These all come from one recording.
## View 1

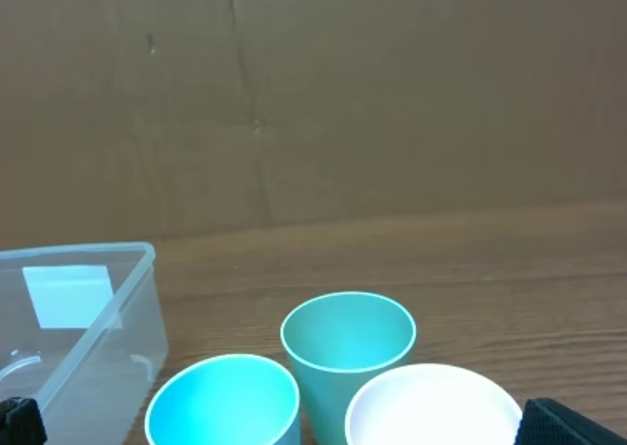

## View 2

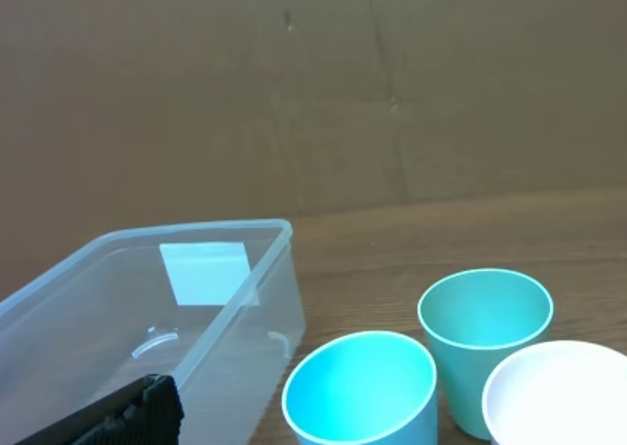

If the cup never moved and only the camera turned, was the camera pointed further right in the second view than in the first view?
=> no
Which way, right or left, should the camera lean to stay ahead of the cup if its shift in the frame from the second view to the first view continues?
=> left
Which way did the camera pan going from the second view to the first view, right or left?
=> right
